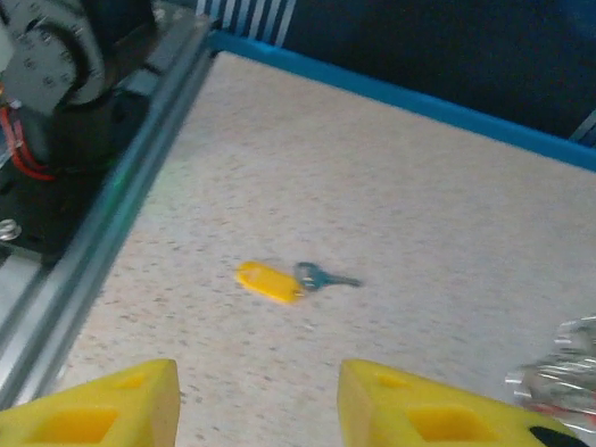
### For alignment with the yellow key, is a rightward move of the end effector required? Return a boolean.
true

### sideways move needed to align with the metal rail?
11.4 centimetres to the left

### if the hand moves 10 centimetres straight ahead, does it still fall short of the metal rail
Return a boolean.
true

### Looking down the gripper's axis, how far ahead of the tips is the yellow key?
approx. 20.0 centimetres

